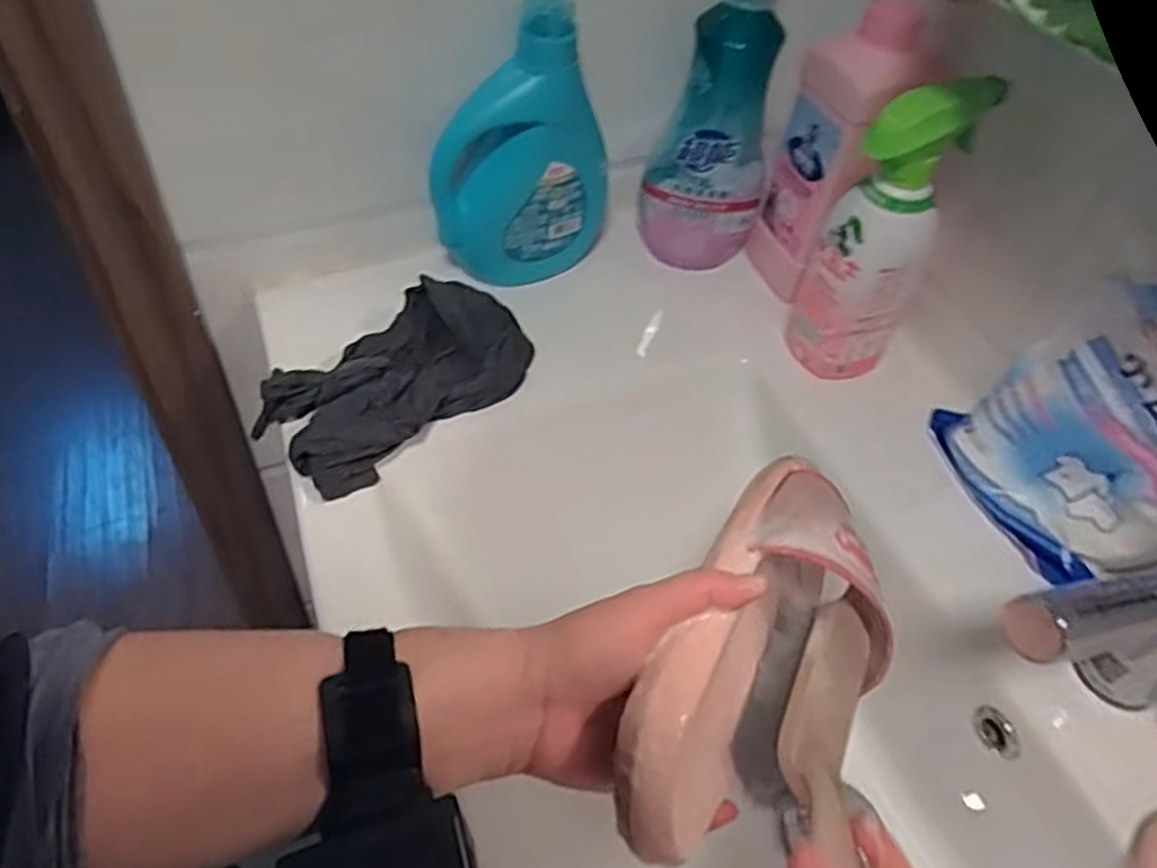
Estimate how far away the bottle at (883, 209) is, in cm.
58.8
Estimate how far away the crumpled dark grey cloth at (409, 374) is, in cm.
60.1
